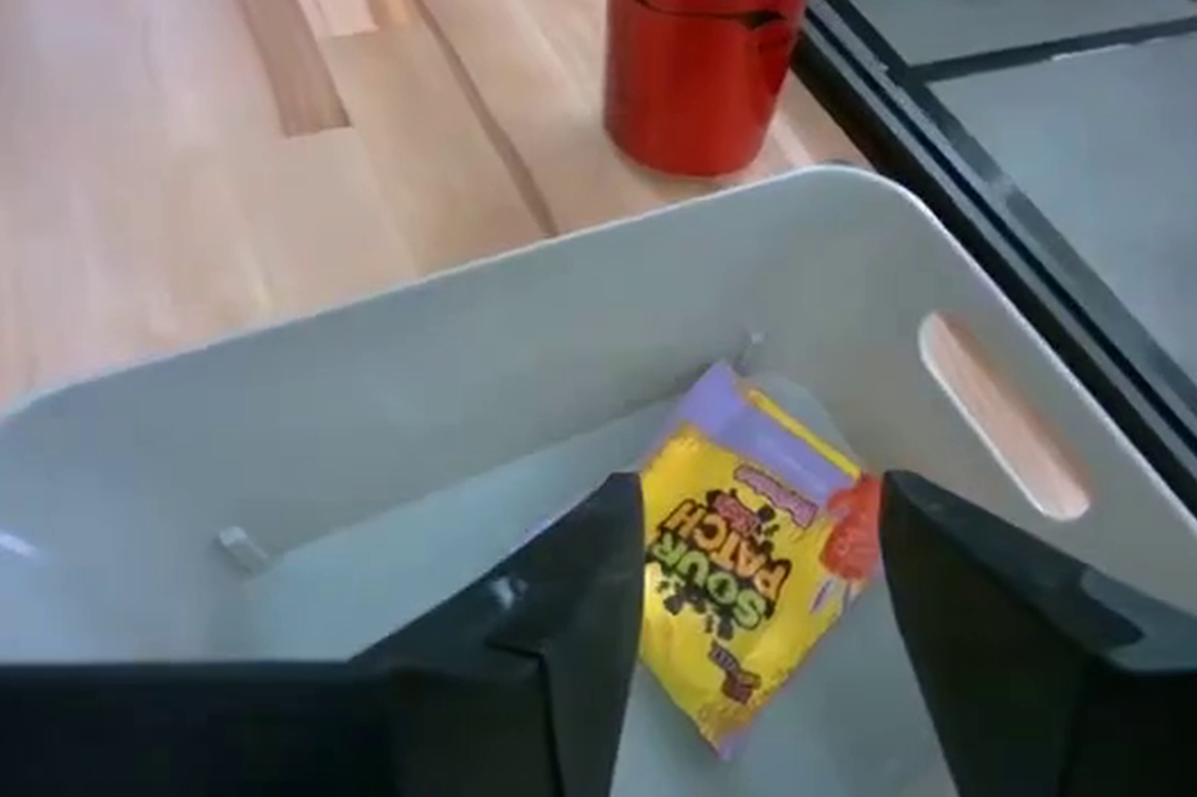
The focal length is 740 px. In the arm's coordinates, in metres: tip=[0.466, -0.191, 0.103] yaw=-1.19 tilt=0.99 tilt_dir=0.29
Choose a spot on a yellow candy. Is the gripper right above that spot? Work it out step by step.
Yellow candy: at (750, 564)
Spot straight below the gripper: (703, 670)
Gap right in the picture ≈ 0.012 m
Gap up in the picture ≈ 0.027 m
Picture right, in the arm's axes = (cos(yaw), sin(yaw)) = (cos(-1.19), sin(-1.19)) = (0.372, -0.928)
Picture up, in the arm's axes = (-sin(yaw), cos(yaw)) = (0.928, 0.372)
Move = gap right × picture right + gap up × picture up = 0.012 × (0.372, -0.928) + 0.027 × (0.928, 0.372) = (0.030, -0.001) m
New position = tip + move = (0.466, -0.191) + (0.030, -0.001) = (0.496, -0.192) m
Length of the move = √(0.030² + (-0.001)²) = 0.030 m
Lined up (within 0.02 m)? 0.030 ≥ 0.02, so no
